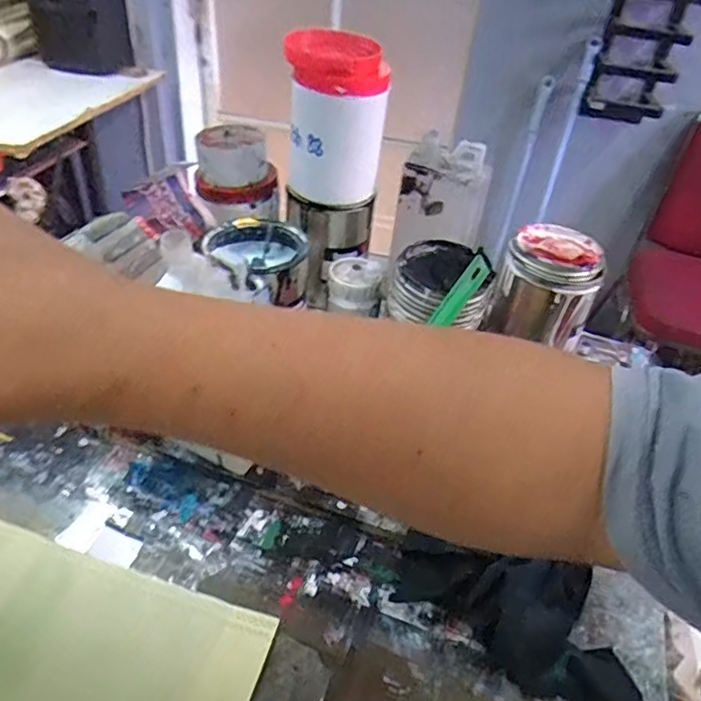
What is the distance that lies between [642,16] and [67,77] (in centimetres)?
157.8

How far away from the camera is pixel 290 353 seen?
0.20 metres

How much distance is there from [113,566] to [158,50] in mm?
1813

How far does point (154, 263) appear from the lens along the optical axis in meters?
0.26

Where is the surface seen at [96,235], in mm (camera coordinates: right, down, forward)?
(-106, -48, 242)

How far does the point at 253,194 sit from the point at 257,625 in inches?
18.06

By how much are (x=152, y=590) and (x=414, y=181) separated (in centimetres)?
49.3

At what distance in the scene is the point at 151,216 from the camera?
2.012 feet

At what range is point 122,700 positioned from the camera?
1.366 ft

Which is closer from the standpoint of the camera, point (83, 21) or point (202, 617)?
point (202, 617)

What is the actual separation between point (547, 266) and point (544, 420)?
17.42 inches

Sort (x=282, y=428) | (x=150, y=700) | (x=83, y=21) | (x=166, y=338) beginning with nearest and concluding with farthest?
(x=166, y=338) < (x=282, y=428) < (x=150, y=700) < (x=83, y=21)

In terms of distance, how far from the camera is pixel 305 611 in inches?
18.70

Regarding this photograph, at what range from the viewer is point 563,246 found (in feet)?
2.12

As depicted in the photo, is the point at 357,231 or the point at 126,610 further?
the point at 357,231

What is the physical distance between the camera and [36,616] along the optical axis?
445mm

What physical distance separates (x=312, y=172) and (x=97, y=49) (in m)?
1.56

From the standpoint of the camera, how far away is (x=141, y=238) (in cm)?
25.9

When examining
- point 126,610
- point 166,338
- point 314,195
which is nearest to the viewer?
point 166,338

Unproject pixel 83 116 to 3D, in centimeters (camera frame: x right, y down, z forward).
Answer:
(-67.2, -58.9, 145.3)

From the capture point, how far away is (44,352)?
0.17 metres

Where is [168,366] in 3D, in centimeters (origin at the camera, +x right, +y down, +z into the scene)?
(-5.6, 0.5, 17.8)

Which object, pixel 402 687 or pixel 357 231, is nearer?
pixel 402 687
